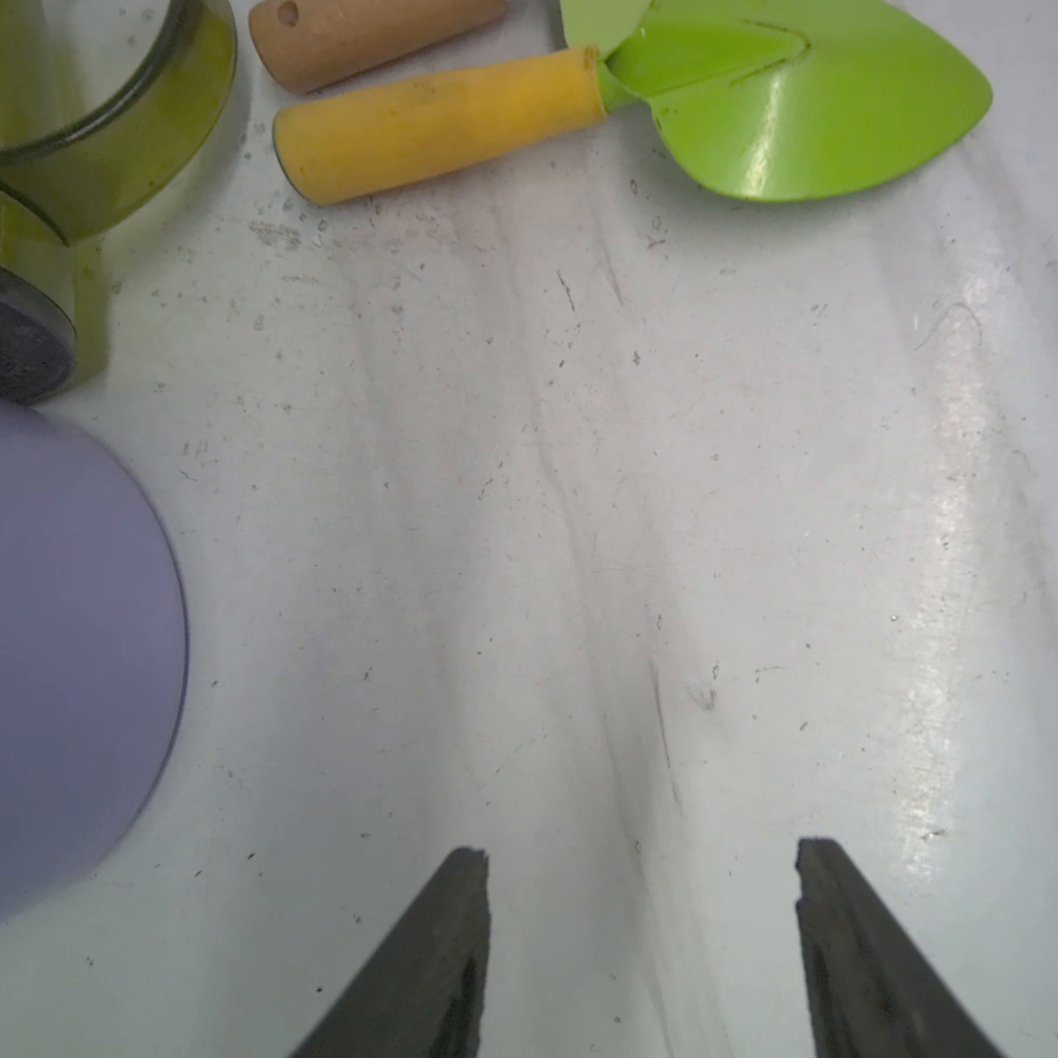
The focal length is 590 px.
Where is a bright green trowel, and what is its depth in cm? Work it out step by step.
Position in the image: (806, 97)
Opposite edges: (302, 103), (990, 98)
Apparent span = √((990 - 302)² + (103 - 98)²) = 688 px
Actual span ≈ 19.1 cm
Distance from the camera = focal length · actual span / apparent span = 590 · 19.1 / 688 = 16.4 cm
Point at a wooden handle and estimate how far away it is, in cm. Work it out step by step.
Position in the image: (365, 141)
Opposite edges: (280, 161), (597, 88)
Apparent span = √((597 - 280)² + (161 - 88)²) = 325 px
Actual span ≈ 9.2 cm
Distance from the camera = focal length · actual span / apparent span = 590 · 9.2 / 325 = 16.7 cm
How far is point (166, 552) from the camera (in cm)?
18.9
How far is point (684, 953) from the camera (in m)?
0.17
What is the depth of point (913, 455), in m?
0.17
